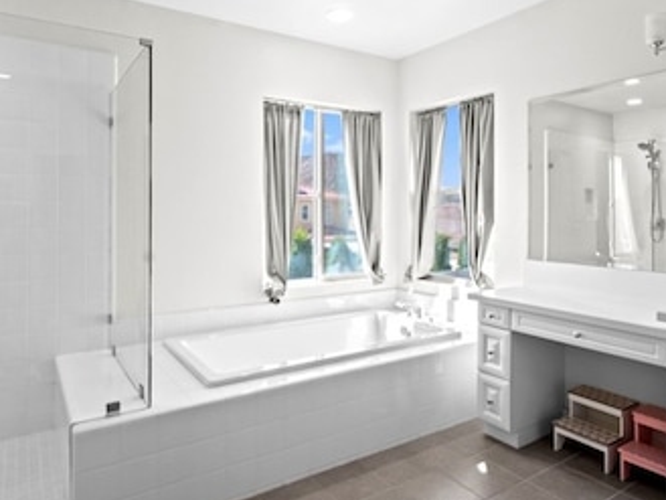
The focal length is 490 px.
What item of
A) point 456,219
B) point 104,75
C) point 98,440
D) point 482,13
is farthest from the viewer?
point 456,219

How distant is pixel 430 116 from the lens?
3938 millimetres

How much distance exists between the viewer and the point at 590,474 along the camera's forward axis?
2.56 m

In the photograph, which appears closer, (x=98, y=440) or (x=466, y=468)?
(x=98, y=440)

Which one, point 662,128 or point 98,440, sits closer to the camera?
point 98,440

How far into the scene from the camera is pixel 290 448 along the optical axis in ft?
8.08

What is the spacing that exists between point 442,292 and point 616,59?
1920 mm

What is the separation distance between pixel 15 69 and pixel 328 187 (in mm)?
2321

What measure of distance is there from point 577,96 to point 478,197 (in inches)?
36.9

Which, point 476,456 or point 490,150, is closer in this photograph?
point 476,456

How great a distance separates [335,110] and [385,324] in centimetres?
174

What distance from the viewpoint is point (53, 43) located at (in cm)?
228

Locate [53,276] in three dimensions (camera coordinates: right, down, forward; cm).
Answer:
(-138, 11, 241)

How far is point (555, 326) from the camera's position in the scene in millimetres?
2522

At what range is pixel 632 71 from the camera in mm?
2567

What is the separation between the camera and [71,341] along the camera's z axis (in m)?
2.49

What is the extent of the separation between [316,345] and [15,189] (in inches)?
80.9

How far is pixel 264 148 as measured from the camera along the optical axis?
3.52m

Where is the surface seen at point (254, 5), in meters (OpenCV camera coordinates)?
(-0.50, -1.56, 2.94)

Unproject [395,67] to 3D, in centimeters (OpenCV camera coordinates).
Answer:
(54, -160, 410)

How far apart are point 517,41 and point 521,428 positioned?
2.36 metres

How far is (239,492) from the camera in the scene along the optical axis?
2335 mm

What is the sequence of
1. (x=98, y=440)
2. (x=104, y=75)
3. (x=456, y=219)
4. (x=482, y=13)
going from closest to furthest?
1. (x=98, y=440)
2. (x=104, y=75)
3. (x=482, y=13)
4. (x=456, y=219)
